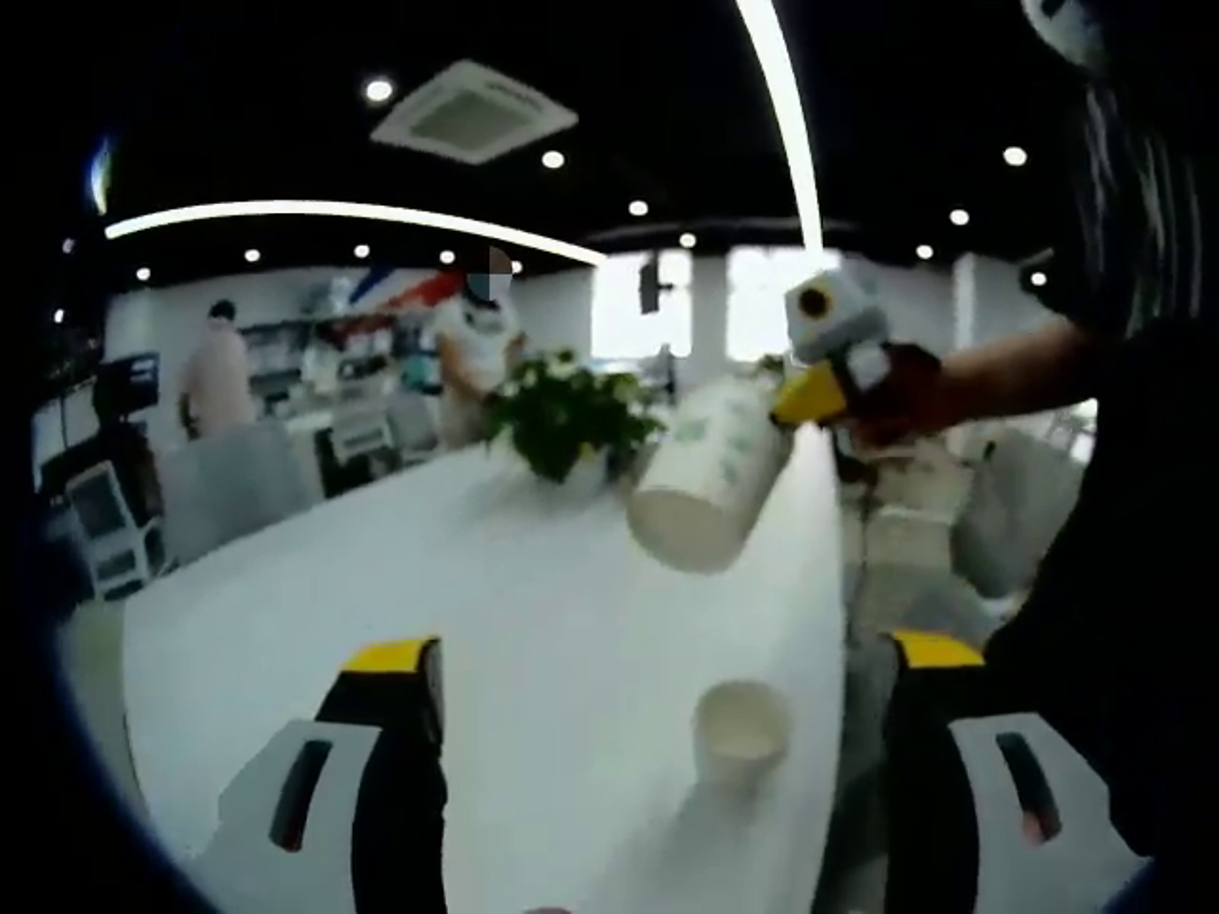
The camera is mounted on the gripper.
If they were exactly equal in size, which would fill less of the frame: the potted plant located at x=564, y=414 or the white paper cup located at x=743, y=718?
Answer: the potted plant
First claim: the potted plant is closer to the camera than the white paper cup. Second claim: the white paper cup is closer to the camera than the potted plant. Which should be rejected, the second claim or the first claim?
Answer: the first claim
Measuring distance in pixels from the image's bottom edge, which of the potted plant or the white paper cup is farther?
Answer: the potted plant
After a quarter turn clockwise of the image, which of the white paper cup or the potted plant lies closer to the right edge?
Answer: the potted plant
